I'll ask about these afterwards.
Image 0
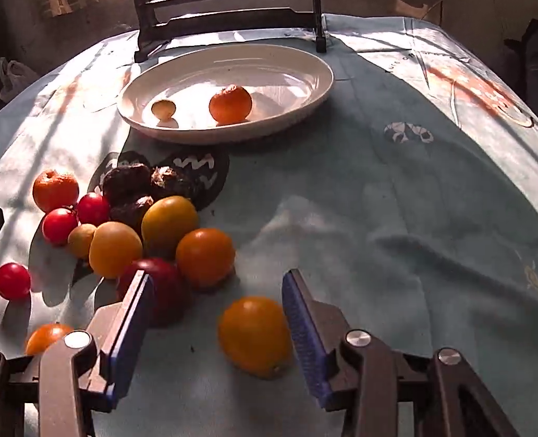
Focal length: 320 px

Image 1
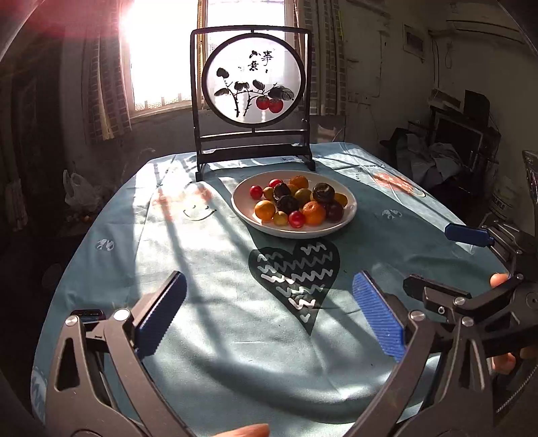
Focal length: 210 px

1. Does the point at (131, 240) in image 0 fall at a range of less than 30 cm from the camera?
Yes
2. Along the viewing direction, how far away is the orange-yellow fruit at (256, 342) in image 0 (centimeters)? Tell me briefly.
14 cm.
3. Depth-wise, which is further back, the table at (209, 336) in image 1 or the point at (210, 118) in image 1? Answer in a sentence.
The point at (210, 118) in image 1 is farther.
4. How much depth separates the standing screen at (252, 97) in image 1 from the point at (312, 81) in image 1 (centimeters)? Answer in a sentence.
The point at (312, 81) in image 1 sits 35 cm further back.
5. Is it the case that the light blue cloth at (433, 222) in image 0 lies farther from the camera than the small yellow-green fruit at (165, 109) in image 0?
No
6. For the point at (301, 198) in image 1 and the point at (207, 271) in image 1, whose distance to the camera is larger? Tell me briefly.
Probably the point at (301, 198) in image 1.
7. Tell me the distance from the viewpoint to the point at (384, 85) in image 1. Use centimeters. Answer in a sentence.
That's 111 cm.
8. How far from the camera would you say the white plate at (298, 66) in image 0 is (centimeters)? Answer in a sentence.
Its depth is about 39 cm.
